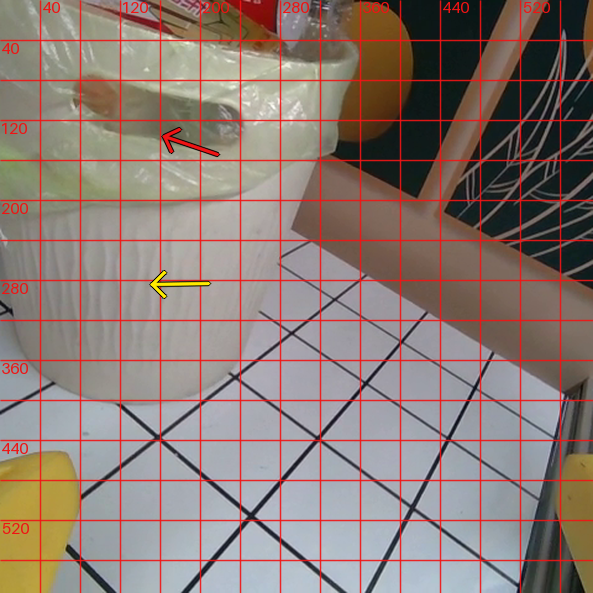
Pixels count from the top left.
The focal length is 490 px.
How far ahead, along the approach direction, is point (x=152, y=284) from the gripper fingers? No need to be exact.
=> Approx. 22 centimeters.
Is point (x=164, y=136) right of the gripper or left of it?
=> Left.
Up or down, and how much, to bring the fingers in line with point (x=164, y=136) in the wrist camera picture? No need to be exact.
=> I'd say 4 centimeters up.
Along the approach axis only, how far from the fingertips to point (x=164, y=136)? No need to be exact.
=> About 20 centimeters.
